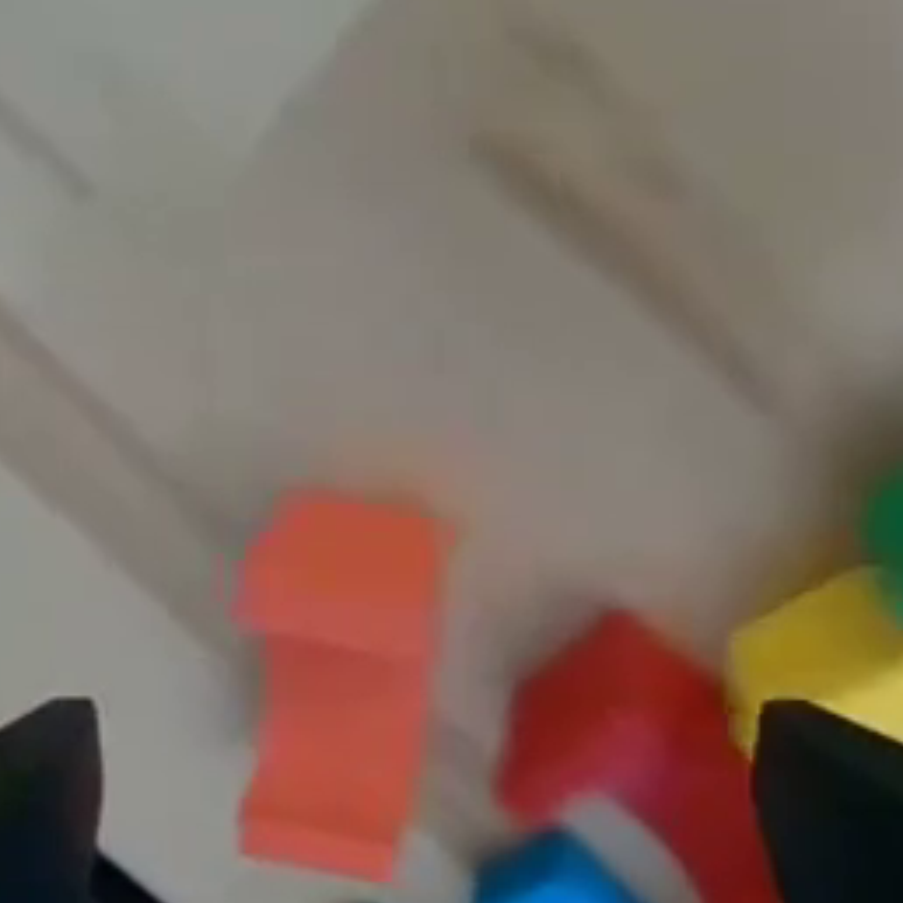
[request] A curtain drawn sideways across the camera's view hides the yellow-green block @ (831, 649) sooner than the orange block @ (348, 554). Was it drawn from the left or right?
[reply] right
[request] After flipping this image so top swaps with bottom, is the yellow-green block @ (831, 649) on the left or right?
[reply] right
